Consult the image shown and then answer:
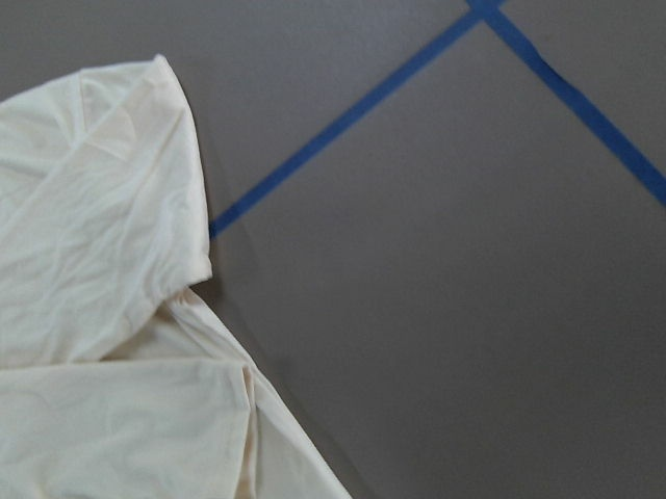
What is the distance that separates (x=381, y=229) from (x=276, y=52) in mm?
138

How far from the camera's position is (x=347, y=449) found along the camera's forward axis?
0.27 meters

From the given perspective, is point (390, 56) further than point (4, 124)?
No

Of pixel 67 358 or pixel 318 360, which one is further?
pixel 67 358

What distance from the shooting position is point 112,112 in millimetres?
328

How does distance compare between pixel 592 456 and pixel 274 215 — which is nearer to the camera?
pixel 592 456

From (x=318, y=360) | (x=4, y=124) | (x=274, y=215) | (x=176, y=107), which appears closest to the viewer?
(x=318, y=360)

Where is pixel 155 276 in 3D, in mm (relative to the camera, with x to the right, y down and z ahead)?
(-110, 17, 297)

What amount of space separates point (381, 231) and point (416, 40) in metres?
0.12

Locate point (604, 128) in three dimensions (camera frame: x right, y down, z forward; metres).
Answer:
(0.139, -0.062, 0.247)

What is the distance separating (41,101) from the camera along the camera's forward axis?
0.36m

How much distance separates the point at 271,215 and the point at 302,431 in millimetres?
128

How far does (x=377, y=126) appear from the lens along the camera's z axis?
0.28 meters

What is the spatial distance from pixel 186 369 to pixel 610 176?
260 mm

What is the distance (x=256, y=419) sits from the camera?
27.7 cm

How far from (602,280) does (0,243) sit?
0.40 meters

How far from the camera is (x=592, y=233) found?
0.797 feet

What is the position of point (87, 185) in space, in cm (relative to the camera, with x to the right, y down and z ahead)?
(-17.0, -4.3, 33.2)

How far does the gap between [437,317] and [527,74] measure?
0.14m

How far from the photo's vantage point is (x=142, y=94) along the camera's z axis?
322mm

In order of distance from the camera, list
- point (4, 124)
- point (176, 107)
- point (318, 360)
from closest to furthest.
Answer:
point (318, 360), point (176, 107), point (4, 124)

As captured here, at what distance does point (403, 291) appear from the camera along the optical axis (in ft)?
0.88

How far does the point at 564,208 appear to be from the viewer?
0.815ft
